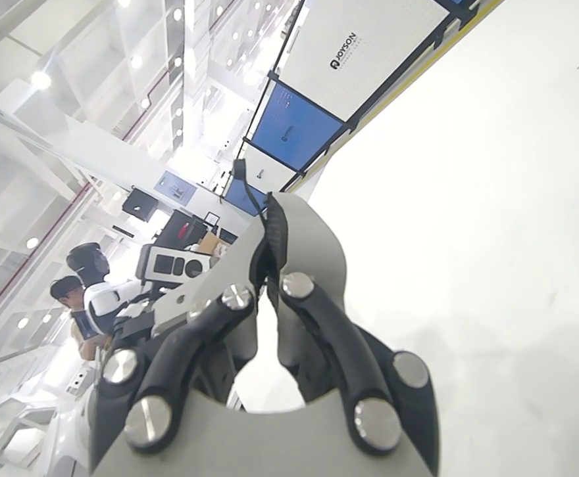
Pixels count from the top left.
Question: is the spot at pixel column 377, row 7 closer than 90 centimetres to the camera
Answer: No

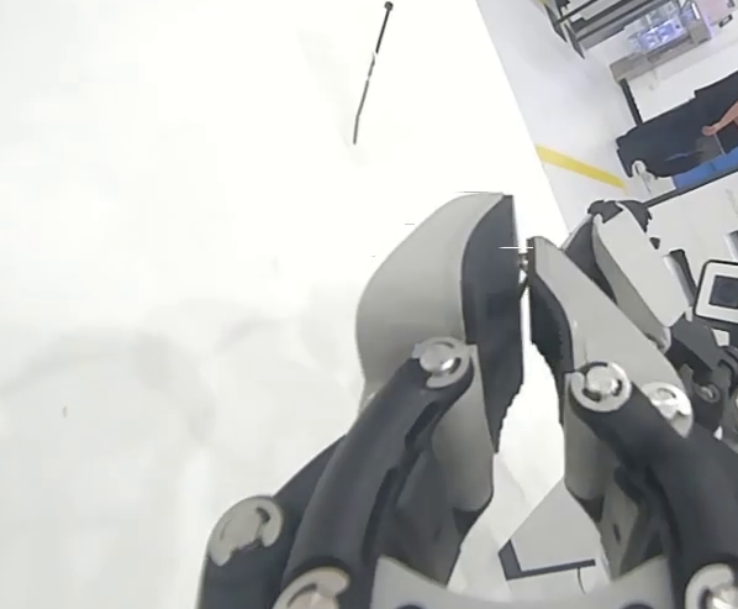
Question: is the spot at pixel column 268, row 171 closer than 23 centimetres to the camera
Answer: No

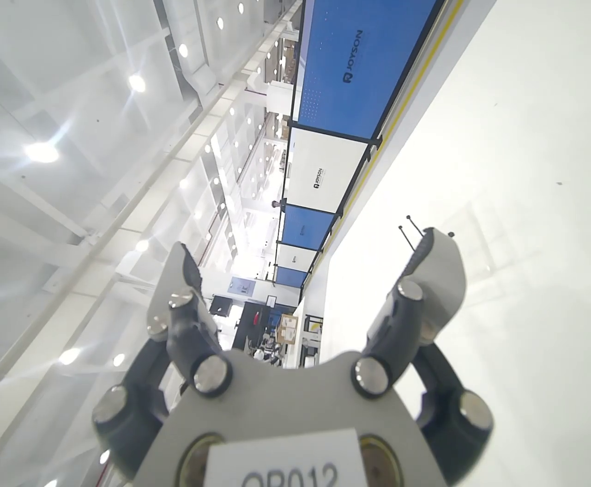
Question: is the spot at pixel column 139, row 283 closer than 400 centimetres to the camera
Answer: No

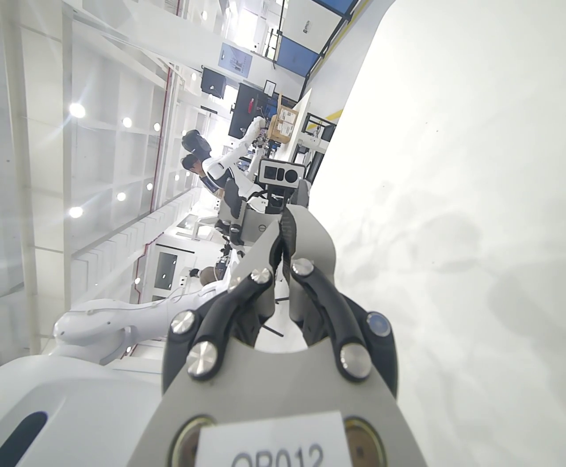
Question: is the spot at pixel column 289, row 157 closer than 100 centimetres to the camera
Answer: No

